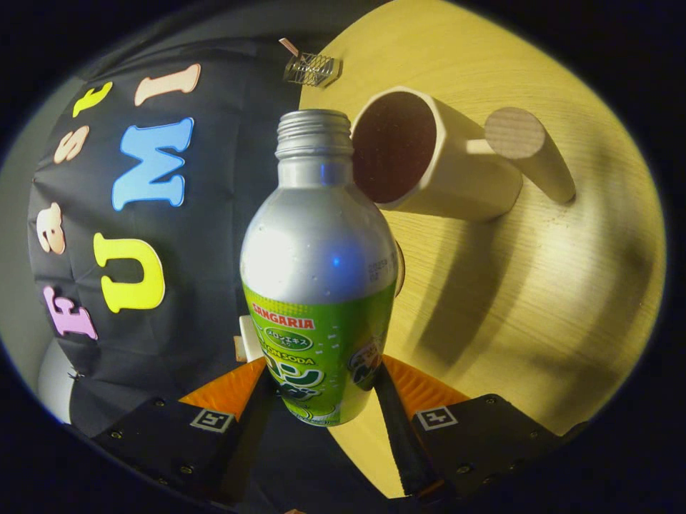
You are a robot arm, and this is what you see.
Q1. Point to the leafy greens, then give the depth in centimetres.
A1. I can't spot any leafy greens.

Q2. Nearer to camera: the bottle, or the spot at pixel 366,433?
A2. Between the spot at pixel 366,433 and the bottle, the nearer to the camera turns out to be the bottle.

Q3. What is the direct line distance between the spot at pixel 476,197 and the spot at pixel 476,312?
A3. A string stretched from the spot at pixel 476,197 to the spot at pixel 476,312 would measure 11 centimetres.

